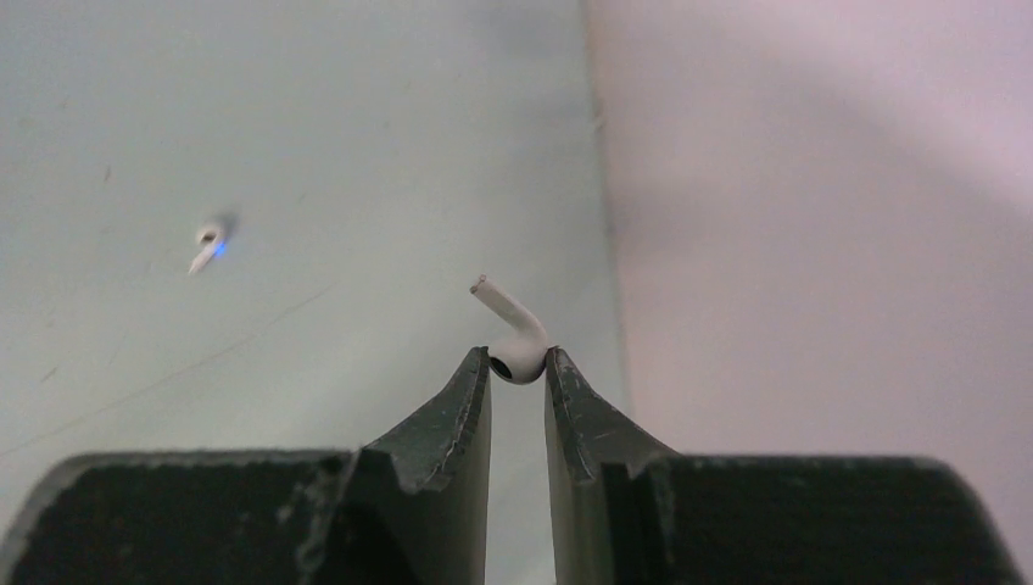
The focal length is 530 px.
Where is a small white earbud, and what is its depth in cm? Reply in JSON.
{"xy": [213, 230], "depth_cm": 31.9}
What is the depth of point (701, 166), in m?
0.564
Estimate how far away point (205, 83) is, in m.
0.309
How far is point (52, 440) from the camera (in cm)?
27.6
